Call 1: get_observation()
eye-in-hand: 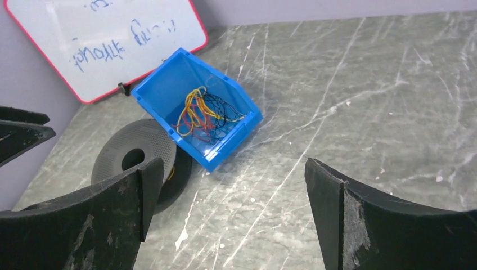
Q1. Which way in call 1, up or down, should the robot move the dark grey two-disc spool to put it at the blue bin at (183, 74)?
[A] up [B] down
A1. A

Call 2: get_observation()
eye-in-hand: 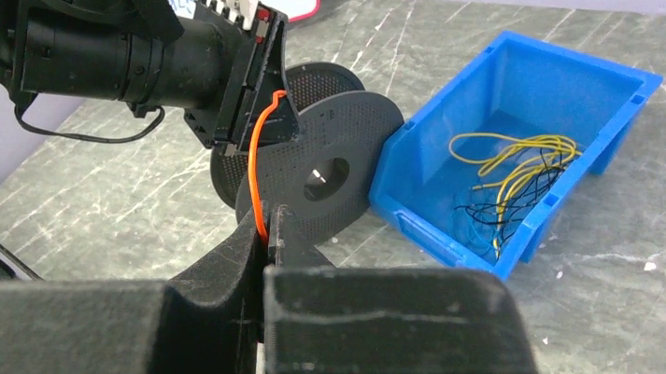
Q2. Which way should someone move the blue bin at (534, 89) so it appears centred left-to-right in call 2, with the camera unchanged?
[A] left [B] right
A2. A

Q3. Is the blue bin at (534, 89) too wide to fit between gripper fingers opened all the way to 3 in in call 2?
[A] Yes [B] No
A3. A

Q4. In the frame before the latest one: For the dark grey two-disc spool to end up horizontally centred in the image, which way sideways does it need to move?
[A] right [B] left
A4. A

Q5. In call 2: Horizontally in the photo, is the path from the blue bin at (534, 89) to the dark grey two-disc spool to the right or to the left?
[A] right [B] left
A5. B

